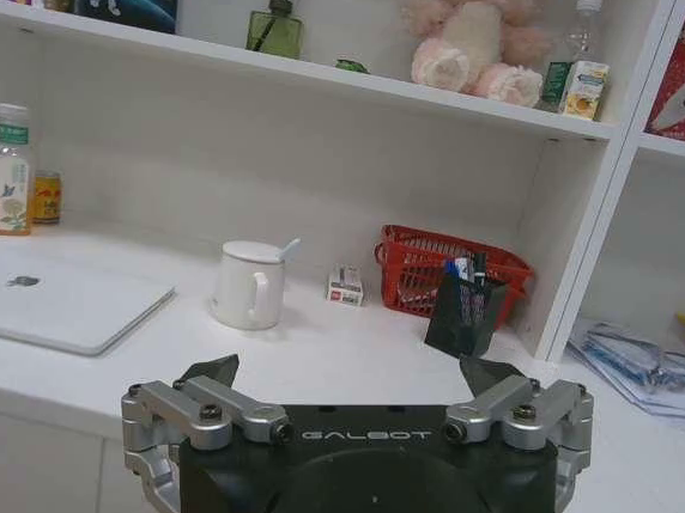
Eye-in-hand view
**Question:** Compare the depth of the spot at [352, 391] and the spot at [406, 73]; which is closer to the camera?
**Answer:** the spot at [352, 391]

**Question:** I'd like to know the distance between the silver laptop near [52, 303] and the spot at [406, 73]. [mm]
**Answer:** approximately 654 millimeters

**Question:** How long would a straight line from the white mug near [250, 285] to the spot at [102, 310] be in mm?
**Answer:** approximately 169 millimeters

